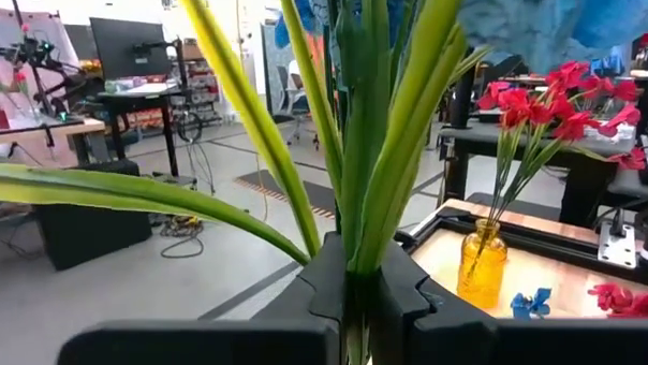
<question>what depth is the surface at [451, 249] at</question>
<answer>~0.68 m</answer>
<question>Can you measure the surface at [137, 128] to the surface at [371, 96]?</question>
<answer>~3.85 m</answer>
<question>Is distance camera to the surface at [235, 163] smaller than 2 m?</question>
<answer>No</answer>
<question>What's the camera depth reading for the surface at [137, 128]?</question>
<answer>~3.42 m</answer>
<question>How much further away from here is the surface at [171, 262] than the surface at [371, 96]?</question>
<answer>~2.13 m</answer>
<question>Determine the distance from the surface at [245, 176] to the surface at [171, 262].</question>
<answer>~1.67 m</answer>
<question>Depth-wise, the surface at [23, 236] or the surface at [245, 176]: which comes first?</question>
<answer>The surface at [23, 236]</answer>
